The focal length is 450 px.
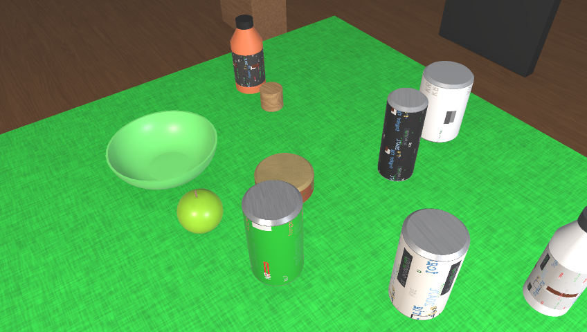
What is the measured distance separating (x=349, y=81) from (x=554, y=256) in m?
0.500

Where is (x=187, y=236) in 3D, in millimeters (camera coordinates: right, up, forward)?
(-141, -94, 605)

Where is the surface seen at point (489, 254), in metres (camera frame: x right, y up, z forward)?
(0.247, -0.111, 0.573)

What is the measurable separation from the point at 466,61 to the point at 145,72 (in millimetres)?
1446

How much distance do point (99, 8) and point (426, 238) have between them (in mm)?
2598

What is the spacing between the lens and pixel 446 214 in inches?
18.28

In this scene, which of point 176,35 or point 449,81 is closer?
point 449,81

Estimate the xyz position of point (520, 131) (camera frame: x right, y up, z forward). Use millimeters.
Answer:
(374, 57, 746)

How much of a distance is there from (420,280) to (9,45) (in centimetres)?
246.2

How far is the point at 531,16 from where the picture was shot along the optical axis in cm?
179.8

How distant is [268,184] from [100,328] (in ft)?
0.824

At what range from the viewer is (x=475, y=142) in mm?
728

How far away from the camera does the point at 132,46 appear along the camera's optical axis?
221.3 cm

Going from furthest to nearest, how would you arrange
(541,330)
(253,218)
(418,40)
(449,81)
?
(418,40)
(449,81)
(541,330)
(253,218)

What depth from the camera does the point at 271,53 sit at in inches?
37.27

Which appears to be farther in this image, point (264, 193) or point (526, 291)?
point (526, 291)

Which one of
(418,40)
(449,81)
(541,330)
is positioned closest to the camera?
(541,330)

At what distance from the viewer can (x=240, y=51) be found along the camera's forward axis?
0.783 metres

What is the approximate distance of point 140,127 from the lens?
71.8cm

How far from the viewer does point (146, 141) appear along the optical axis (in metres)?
0.723

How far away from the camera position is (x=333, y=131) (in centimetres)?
75.8

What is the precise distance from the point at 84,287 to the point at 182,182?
0.585 ft
